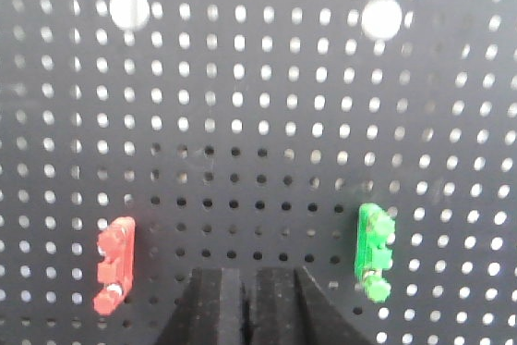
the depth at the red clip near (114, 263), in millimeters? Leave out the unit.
256
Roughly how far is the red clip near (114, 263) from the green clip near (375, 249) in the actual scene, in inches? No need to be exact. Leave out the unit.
6
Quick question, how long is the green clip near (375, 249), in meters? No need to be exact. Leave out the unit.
0.06
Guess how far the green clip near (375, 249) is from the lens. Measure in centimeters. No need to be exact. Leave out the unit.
26
